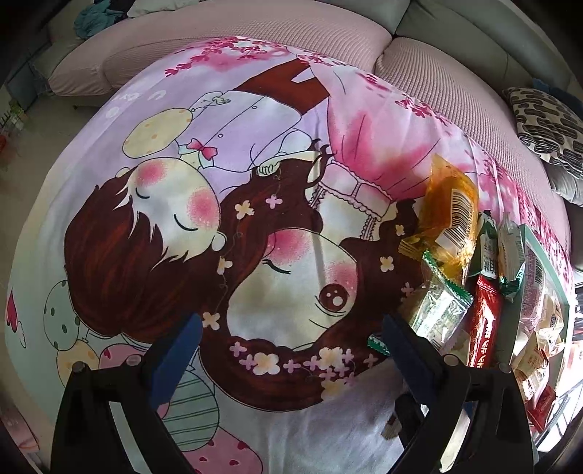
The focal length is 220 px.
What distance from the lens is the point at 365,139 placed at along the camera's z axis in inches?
6.96

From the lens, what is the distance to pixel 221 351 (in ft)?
0.413

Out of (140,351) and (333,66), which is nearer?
(140,351)

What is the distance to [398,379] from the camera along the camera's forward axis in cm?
13.1

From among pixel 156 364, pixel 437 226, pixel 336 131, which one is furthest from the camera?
pixel 336 131

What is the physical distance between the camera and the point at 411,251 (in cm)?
14.7

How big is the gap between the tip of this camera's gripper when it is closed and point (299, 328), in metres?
0.016

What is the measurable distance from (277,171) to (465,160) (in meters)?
0.239

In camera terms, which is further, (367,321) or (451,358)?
(367,321)

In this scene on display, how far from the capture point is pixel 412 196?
0.171 metres

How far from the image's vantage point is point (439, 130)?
0.206 metres

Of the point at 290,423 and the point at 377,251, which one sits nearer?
the point at 290,423

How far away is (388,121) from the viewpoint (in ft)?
0.627

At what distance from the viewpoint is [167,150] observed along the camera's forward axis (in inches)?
5.75

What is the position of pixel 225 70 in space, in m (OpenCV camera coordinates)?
(-0.074, -0.203, 0.184)

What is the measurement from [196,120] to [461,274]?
0.251 meters

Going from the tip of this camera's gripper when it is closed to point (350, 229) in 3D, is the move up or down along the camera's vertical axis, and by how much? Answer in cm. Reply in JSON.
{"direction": "up", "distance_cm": 5.0}

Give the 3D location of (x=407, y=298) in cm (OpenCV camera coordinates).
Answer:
(7.8, 3.2, 13.4)

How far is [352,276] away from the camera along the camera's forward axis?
0.147m

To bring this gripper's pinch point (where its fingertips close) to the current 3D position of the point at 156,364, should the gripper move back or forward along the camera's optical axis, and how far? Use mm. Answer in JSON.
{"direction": "back", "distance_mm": 67}

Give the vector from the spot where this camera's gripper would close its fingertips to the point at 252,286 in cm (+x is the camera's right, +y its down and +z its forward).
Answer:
(-2.4, -1.2, 0.9)

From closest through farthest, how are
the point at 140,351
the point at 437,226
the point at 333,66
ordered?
1. the point at 140,351
2. the point at 437,226
3. the point at 333,66

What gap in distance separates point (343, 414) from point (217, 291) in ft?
0.395

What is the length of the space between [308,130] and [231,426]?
0.230 metres

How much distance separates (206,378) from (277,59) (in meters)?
0.330

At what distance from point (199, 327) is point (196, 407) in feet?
0.220

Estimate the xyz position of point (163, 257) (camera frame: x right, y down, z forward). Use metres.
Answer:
(-0.086, 0.004, 0.134)
